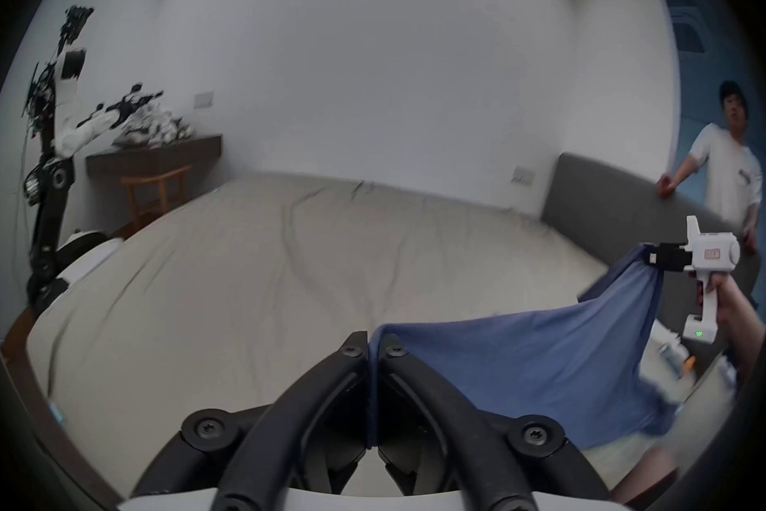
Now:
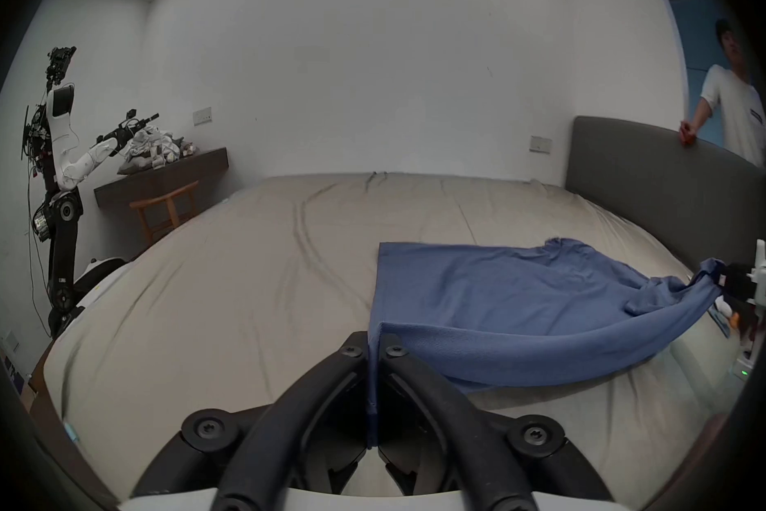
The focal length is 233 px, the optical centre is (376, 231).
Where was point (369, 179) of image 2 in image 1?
[355, 189]
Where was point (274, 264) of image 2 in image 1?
[263, 264]
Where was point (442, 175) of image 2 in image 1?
[425, 193]
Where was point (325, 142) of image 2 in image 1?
[319, 146]
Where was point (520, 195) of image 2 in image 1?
[495, 223]
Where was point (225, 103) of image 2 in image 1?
[227, 91]
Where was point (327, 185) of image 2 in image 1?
[316, 189]
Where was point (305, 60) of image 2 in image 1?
[312, 62]
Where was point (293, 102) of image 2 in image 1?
[294, 102]
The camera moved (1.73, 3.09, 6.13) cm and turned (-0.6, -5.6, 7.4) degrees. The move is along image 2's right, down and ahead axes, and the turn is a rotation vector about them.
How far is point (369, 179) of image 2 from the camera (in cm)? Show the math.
Match in image 1: (355, 189)
Lens distortion: small
With the camera's turn undone = (355, 189) rotated by (0.6, 5.6, -7.4) degrees = (372, 188)
Parallax in y = 188 - 179 = 9 px, too small to triangulate
Depth ≈ 116.5 cm
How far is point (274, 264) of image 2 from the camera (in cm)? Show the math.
Match in image 1: (263, 264)
Lens distortion: too large to triangulate
Depth ≈ 49.3 cm
